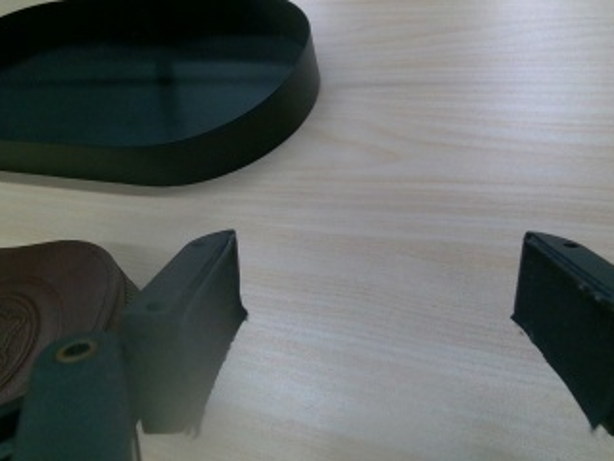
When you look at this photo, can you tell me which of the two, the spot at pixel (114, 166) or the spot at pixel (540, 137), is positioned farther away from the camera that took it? the spot at pixel (114, 166)
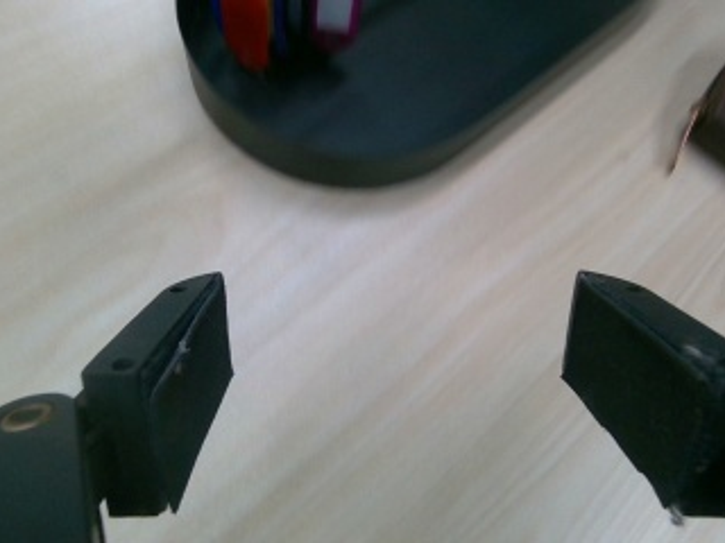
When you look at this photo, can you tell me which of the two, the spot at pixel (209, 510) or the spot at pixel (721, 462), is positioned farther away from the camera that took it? the spot at pixel (209, 510)
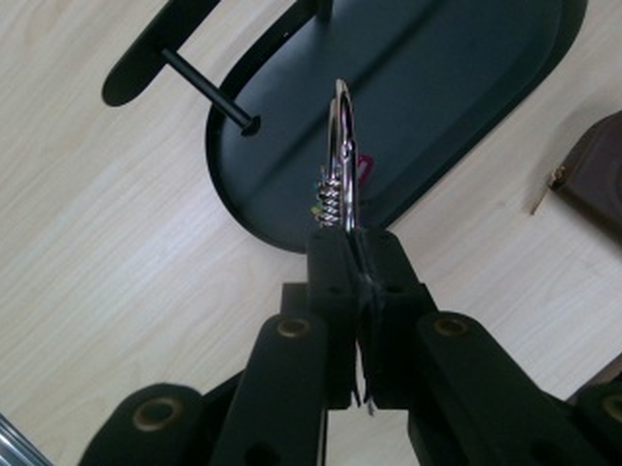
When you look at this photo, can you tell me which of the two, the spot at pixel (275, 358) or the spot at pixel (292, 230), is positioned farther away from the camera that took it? the spot at pixel (292, 230)
